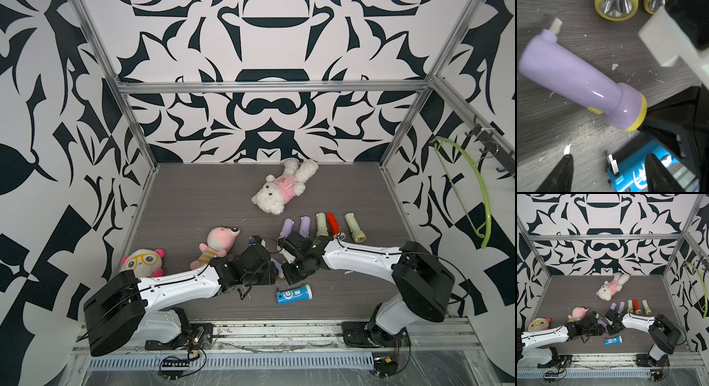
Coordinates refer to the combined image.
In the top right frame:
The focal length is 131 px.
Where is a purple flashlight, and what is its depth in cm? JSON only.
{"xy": [574, 80], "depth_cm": 10.6}
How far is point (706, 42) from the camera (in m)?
0.063
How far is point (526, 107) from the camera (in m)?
0.120
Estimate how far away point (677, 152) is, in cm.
12.4
